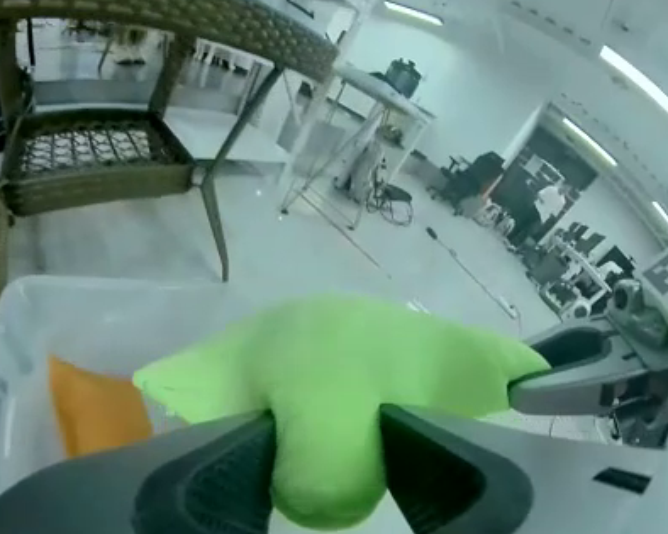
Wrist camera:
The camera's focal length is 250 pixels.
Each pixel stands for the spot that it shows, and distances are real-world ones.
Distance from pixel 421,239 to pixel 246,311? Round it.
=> Straight line: 149cm.
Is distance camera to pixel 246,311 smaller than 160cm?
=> Yep
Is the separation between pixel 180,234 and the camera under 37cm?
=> Nope
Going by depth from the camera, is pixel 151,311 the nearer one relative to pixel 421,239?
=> Yep
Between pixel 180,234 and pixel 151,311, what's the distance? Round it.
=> Approximately 33cm.
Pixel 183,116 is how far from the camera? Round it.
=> 116cm from the camera.
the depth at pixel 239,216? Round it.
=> Around 103cm.
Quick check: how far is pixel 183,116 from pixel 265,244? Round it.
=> Just about 94cm.
